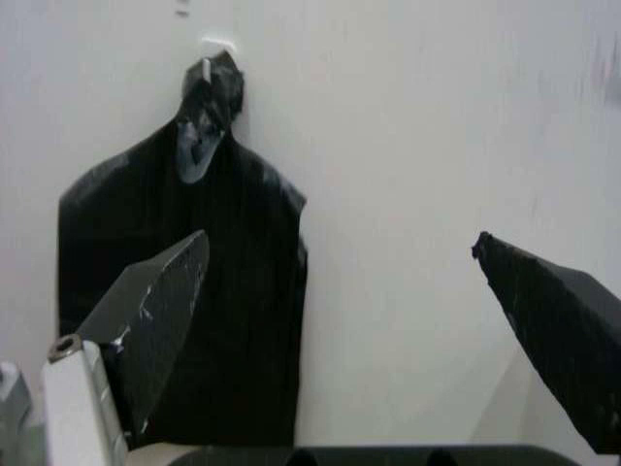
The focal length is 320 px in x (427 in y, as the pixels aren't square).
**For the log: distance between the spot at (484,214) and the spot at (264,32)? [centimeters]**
35.2

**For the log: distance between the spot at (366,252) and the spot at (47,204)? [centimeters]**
46.6

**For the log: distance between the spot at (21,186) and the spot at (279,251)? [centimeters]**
39.2

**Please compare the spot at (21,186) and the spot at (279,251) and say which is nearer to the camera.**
spot at (279,251)

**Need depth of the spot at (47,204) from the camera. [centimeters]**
45.6

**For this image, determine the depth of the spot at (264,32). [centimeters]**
41.6

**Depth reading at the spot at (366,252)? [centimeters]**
44.6

